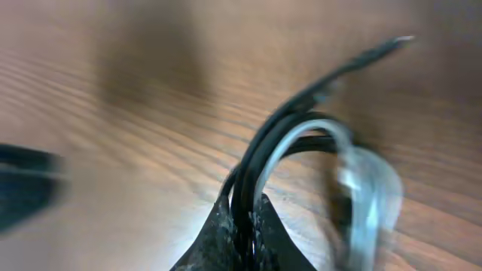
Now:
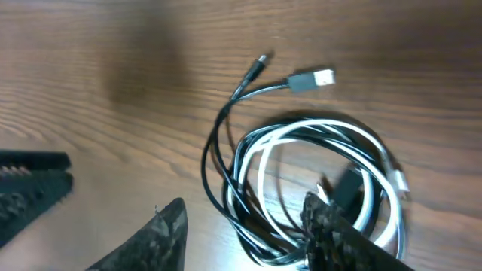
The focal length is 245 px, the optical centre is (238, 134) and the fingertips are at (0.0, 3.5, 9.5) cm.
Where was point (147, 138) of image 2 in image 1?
[162, 148]
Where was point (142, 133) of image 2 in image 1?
[155, 140]
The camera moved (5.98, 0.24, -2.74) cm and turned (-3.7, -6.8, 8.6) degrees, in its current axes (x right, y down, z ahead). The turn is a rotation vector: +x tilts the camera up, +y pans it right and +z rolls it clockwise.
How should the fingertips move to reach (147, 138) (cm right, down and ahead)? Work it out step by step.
In image 1: (162, 148)
Lens distortion: small
Corrected for the turn = (162, 148) rotated by (3.7, 6.8, -8.6) degrees = (195, 141)
Disparity in x = 195 - 147 = 48 px
Pixels from centre = 195 - 238 = -43 px
Depth = (focal length · move right - pixels from centre · move ahead) / disparity = (245 · 5.98 - (-43) · (-2.74)) / 48 = (1465.1 - 117.82) / 48 = 1347.28 / 48 = 28.1 cm
Right of the camera = (x - centre x) · depth / focal length = (147 - 238) · 28.1 / 245 = -10.4 cm
Down from the camera = (y - centre y) · depth / focal length = (138 - 134) · 28.1 / 245 = 0.5 cm
Offset = (right, down, depth) - fingertips = (-10.4, 0.5, 28.1) - (0.0, 3.5, 9.5) = (-10.4, -3.0, 18.6) cm
Between the fingers? no
